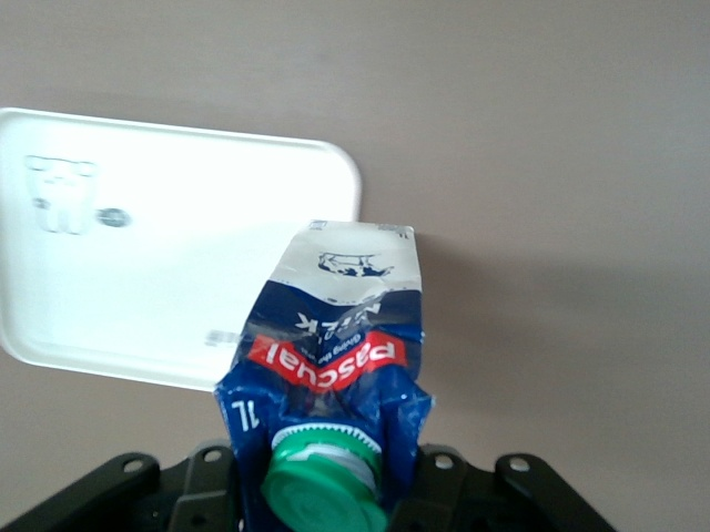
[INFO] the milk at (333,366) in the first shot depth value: 12cm
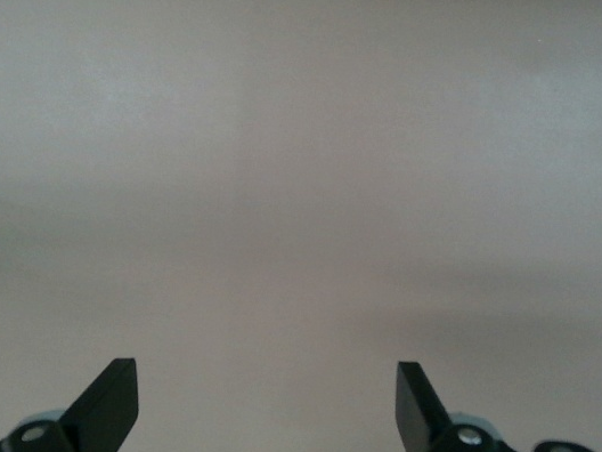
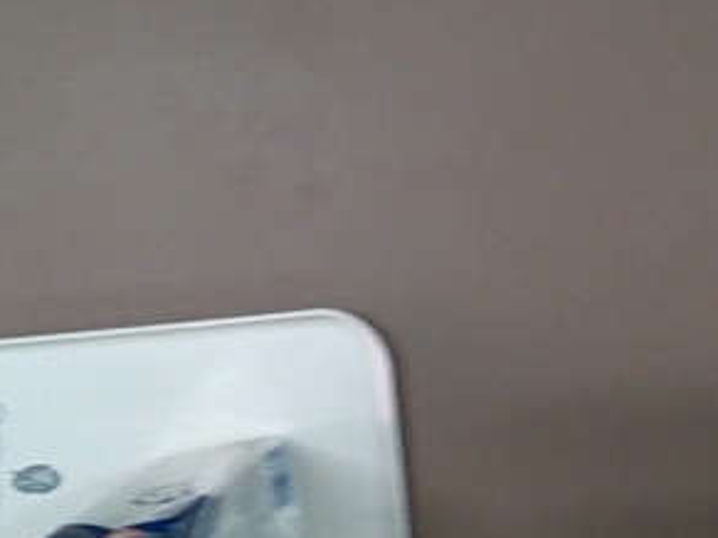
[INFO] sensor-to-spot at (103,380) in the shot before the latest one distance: 13cm
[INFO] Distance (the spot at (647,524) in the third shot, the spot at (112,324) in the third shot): 30cm
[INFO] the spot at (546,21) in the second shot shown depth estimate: 52cm
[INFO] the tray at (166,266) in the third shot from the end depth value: 37cm
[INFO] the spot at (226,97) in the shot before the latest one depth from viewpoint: 54cm
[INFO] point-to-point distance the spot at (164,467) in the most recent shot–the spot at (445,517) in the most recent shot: 15cm
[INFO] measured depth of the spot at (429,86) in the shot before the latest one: 54cm
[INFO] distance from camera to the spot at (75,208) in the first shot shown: 36cm
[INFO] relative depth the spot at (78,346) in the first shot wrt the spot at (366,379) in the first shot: 28cm
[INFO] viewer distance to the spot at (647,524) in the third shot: 48cm
